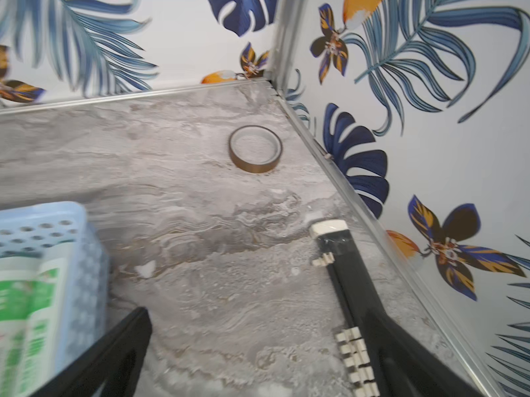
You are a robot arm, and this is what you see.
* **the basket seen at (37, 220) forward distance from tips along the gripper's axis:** 100 millimeters.
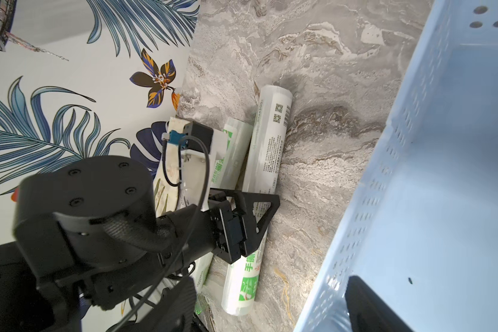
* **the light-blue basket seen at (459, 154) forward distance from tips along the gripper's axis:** 113 millimeters.
